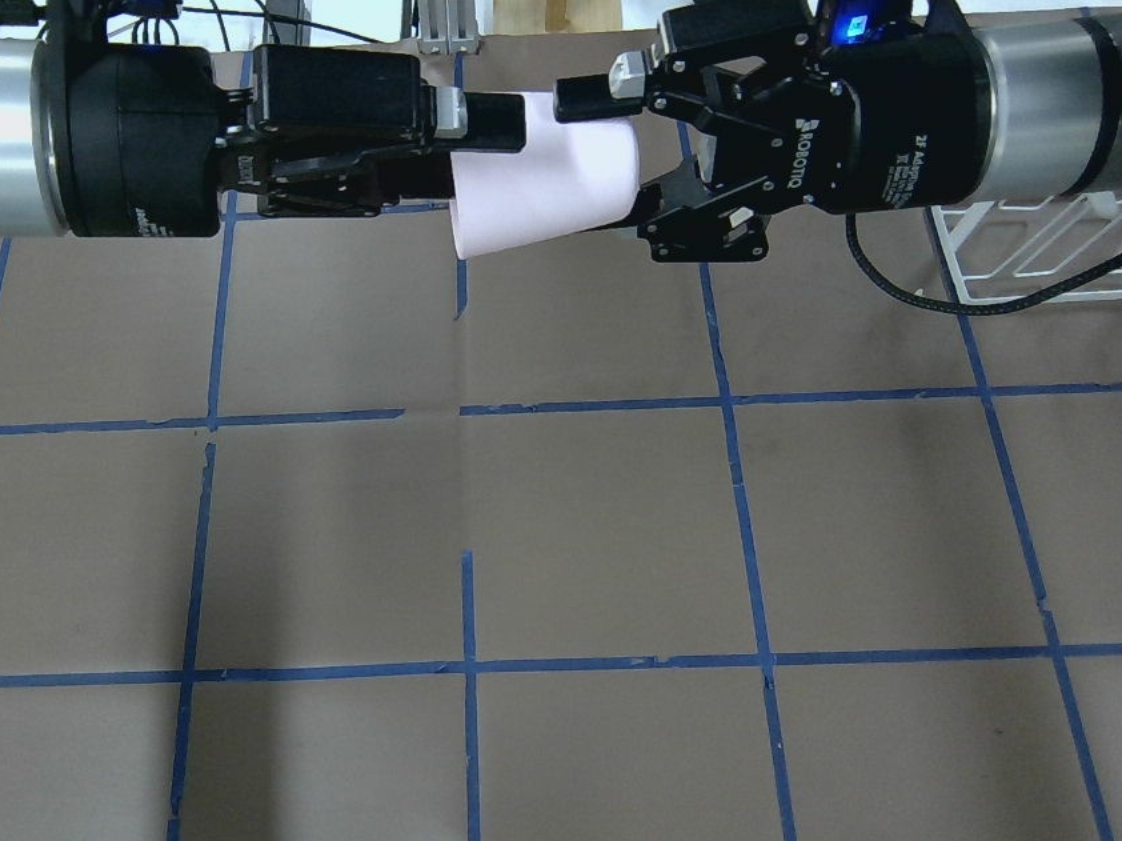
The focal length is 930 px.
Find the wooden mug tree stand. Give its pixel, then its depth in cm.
(555, 1), 114.1 cm
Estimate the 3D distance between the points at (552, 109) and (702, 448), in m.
0.514
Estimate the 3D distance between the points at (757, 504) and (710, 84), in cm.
50.3
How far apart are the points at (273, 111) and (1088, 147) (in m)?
0.334
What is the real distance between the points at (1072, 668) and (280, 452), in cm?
69.9
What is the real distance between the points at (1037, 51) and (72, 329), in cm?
84.1
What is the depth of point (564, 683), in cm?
77.5
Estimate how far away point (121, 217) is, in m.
0.360
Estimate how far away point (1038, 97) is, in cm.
38.2
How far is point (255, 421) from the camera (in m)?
0.897
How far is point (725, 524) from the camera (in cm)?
82.7
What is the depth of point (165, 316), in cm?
94.8
